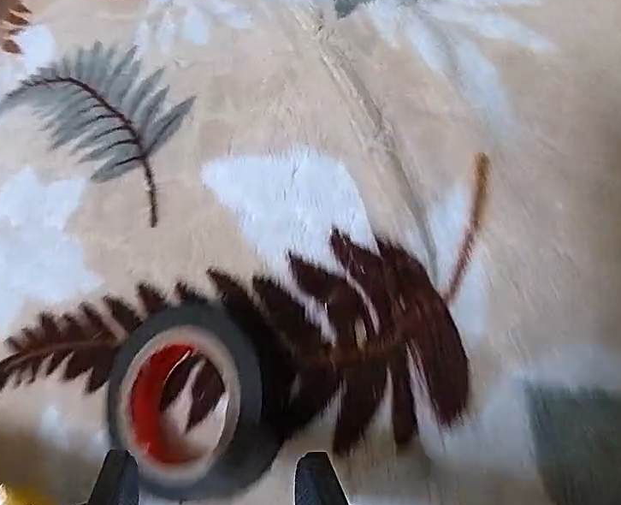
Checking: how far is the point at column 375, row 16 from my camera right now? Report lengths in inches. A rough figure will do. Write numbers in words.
Seven inches
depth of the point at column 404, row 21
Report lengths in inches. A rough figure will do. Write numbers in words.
Six inches
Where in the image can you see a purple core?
No purple core visible
